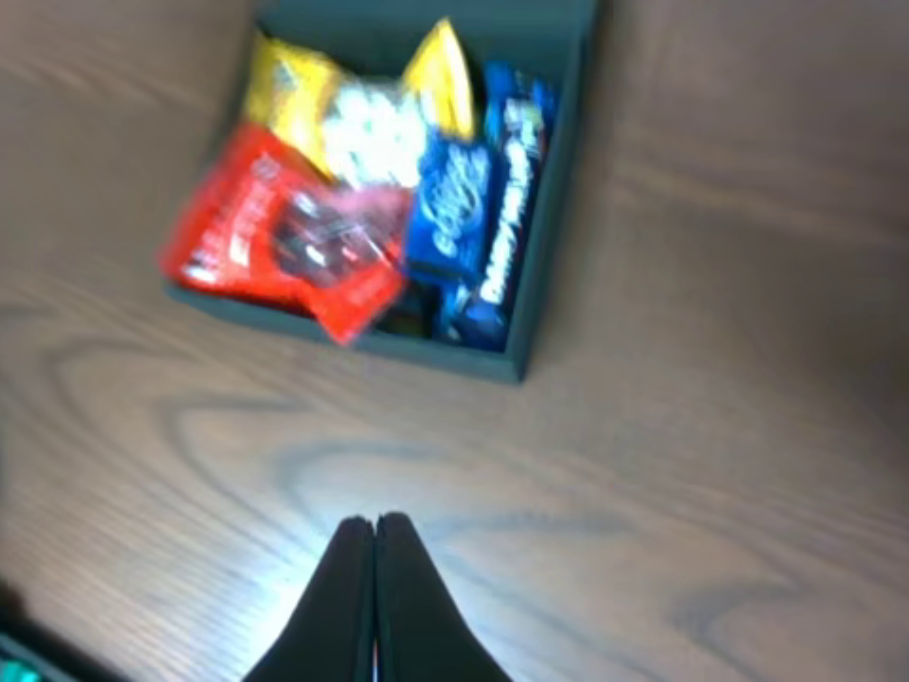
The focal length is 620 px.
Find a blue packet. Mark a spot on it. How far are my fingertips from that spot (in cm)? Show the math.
Where the fingertips would meet: at (364, 563), depth ≈ 9.5 cm
Blue packet: at (449, 220), depth ≈ 30.6 cm
Forward = object depth − fingertip depth = 30.6 − 9.5 = 21.1 cm
Right of the fingertips ≈ 4.2 cm
Down from the fingertips ≈ -9.3 cm
Distance = √(forward² + right² + down²) = √(21.1² + 4.2² + (-9.3)²) = 23.4 cm
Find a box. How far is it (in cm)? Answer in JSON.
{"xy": [533, 35], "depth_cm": 32.8}
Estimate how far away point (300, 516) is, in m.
0.379
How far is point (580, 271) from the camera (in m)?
0.364
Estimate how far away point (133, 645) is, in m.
0.391
